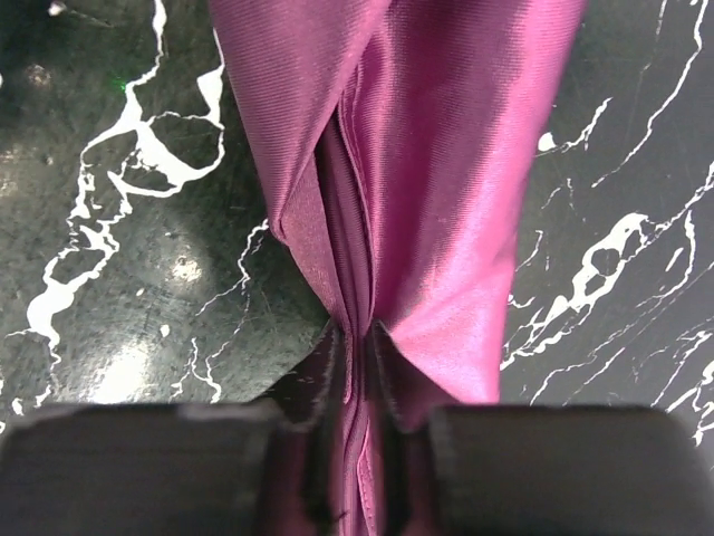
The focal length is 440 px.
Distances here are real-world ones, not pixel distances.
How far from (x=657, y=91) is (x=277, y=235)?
12.9 centimetres

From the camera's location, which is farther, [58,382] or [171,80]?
[58,382]

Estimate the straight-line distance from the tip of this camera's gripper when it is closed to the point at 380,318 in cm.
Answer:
1.2

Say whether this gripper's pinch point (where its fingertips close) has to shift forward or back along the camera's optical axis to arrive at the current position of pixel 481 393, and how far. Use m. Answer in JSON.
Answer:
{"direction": "forward", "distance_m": 0.030}

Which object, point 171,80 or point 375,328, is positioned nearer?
point 171,80

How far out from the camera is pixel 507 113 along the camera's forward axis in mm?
118

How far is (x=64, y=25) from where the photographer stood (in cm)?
9.2

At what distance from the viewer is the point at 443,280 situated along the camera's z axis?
0.141 meters

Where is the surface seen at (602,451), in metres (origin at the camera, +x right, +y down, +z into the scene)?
(0.018, 0.013, 0.032)

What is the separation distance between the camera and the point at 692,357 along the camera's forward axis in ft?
0.726

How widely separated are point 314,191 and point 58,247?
6.9 cm

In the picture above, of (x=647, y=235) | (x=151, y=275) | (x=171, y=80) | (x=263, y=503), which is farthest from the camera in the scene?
(x=647, y=235)

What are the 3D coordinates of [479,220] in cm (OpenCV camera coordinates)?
(3.6, -1.6, 13.3)

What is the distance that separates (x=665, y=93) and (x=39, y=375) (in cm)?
21.6

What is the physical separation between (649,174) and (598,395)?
11.6 cm

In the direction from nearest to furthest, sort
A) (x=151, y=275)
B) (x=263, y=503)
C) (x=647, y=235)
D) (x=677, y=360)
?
(x=263, y=503), (x=151, y=275), (x=647, y=235), (x=677, y=360)

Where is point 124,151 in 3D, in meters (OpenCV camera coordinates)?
(-0.059, -0.030, 0.107)

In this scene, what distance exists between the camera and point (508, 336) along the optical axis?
0.177 metres

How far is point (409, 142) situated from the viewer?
0.405ft

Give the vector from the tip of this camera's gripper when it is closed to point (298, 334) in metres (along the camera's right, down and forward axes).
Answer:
(-0.020, 0.002, 0.000)

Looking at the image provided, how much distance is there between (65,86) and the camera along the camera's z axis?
9.8 centimetres

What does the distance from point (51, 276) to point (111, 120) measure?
0.047m

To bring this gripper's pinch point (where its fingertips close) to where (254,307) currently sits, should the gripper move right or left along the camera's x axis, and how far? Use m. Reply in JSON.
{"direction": "left", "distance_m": 0.032}

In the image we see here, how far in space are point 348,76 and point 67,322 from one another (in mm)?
105

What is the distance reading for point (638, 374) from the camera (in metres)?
0.216

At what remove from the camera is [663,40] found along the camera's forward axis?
13.0 centimetres

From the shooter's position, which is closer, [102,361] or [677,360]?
[102,361]
